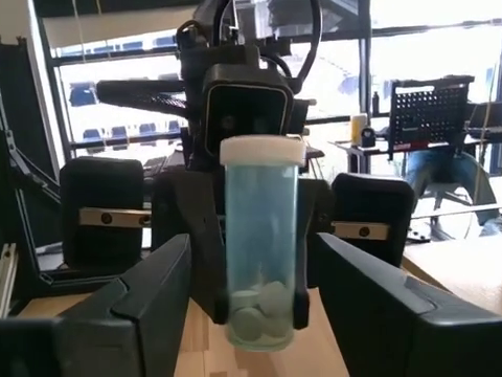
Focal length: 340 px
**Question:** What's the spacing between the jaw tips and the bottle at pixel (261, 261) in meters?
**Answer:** 0.008

